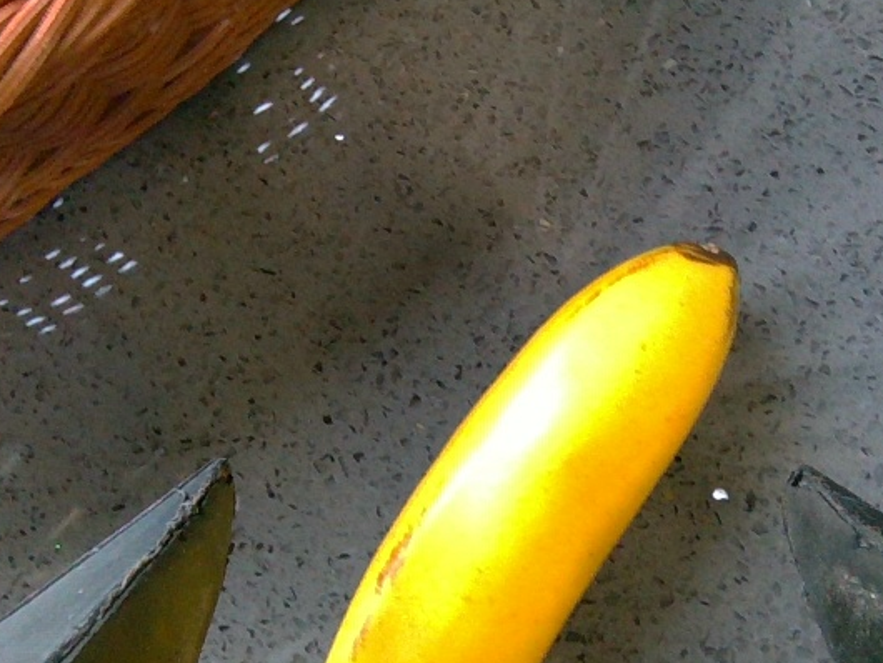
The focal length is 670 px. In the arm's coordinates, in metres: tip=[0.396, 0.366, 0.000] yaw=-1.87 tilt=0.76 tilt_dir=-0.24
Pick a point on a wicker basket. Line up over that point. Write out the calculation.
Wicker basket: at (57, 60)
Going straight down, the gripper lands at: (504, 484)
Offset right in the picture ~ -0.081 m
Offset up in the picture ~ 0.073 m
Picture right, in the arm's axes = (cos(yaw), sin(yaw)) = (cos(-1.87), sin(-1.87)) = (-0.295, -0.956)
Picture up, in the arm's axes = (-sin(yaw), cos(yaw)) = (0.956, -0.295)
Move = offset right * picture right + offset up * picture up = -0.081 * (-0.295, -0.956) + 0.073 * (0.956, -0.295) = (0.094, 0.056) m
Goal = tip + move = (0.396, 0.366) + (0.094, 0.056) = (0.490, 0.422) m
Distance to move = sqrt(0.094**2 + 0.056**2) = 0.109 m
Lined up already (within 0.02 m)? 0.109 >= 0.02, so no
